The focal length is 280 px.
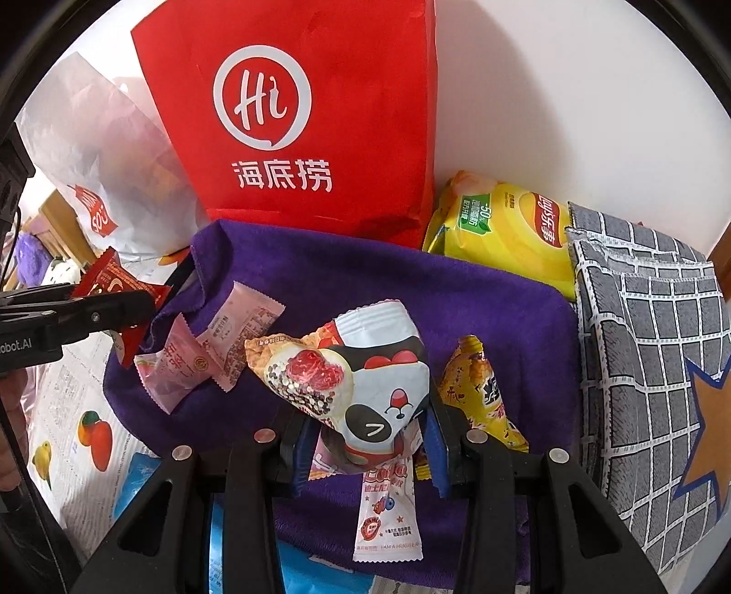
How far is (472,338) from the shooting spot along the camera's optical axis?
127mm

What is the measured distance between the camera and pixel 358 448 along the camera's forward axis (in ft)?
0.297

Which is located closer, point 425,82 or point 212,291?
point 425,82

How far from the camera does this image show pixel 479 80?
0.577 feet

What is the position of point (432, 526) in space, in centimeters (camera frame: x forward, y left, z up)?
(13.0, -3.7, -13.0)

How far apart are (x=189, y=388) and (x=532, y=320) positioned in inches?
10.47

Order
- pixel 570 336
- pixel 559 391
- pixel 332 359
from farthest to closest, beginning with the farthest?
pixel 570 336 → pixel 559 391 → pixel 332 359

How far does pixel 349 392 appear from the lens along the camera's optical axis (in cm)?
8.4

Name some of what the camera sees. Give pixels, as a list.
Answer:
- plain white wall (570, 92)

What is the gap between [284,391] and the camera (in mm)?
82

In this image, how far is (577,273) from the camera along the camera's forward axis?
16.7cm

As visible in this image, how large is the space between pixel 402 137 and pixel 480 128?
0.136 m

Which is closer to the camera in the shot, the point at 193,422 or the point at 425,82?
the point at 425,82

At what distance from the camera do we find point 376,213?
0.654 feet

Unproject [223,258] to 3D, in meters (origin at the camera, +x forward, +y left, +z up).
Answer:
(0.251, 0.149, 0.053)

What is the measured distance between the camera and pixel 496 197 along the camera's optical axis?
0.221m

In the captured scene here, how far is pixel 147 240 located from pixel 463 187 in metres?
0.355

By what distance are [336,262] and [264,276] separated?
0.235ft
